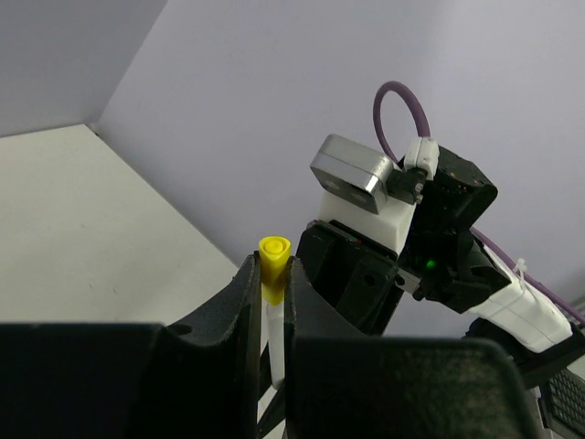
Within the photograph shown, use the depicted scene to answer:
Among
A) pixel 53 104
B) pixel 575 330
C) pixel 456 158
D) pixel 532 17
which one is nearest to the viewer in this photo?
pixel 456 158

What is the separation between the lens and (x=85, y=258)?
571 mm

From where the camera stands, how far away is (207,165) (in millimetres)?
800

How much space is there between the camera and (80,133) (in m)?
0.749

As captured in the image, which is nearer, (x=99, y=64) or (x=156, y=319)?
(x=156, y=319)

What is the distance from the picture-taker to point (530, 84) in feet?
2.022

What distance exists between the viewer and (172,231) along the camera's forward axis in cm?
75.1

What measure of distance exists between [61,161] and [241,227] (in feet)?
1.254

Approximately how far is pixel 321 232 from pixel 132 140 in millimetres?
728

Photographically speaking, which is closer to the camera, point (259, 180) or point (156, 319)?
point (156, 319)

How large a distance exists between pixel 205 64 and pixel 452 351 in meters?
0.783

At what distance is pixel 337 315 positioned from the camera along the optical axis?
89 mm

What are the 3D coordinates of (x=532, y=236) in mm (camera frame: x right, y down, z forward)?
(485, 29, 711)

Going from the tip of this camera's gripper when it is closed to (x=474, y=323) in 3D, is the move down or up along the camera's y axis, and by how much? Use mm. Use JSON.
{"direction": "down", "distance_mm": 126}

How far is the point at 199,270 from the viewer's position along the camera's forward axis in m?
0.734

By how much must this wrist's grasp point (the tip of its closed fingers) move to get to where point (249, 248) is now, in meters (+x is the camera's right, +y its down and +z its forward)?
(-0.095, 0.045, 0.708)

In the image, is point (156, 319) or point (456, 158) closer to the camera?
point (456, 158)

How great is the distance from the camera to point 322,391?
0.040 metres

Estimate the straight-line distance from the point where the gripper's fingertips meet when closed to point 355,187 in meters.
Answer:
0.071

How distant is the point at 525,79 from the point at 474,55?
96 mm

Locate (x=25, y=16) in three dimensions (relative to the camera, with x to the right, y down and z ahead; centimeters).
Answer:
(-36.0, -27.8, 48.0)

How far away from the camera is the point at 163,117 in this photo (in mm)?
781

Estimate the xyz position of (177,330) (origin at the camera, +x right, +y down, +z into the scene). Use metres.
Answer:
(-0.023, 0.022, 0.073)

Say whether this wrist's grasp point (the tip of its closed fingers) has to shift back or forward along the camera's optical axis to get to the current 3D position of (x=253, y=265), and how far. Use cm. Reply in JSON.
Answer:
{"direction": "back", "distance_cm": 2.1}

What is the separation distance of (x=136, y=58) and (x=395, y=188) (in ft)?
2.433

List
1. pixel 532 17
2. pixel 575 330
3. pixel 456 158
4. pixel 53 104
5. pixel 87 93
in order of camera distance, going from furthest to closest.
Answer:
pixel 87 93
pixel 53 104
pixel 532 17
pixel 575 330
pixel 456 158

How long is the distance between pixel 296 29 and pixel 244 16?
10.4cm
